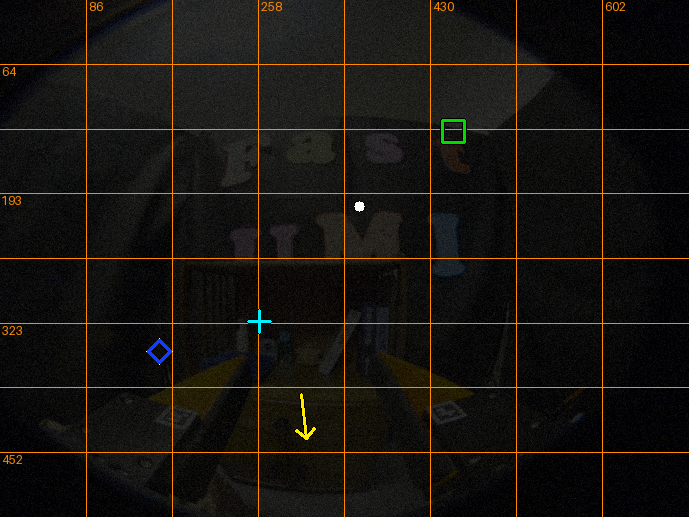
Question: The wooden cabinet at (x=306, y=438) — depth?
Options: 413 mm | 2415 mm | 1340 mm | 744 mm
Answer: 413 mm

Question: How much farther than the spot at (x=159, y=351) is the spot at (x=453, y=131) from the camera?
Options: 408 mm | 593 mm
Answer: 408 mm

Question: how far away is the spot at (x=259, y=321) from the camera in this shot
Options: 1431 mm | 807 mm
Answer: 807 mm

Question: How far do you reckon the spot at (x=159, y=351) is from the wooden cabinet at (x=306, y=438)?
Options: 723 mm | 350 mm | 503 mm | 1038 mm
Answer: 723 mm

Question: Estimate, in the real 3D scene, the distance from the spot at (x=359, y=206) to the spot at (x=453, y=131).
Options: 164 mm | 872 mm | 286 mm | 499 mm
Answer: 872 mm

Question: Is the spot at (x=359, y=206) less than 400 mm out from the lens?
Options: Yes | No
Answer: No

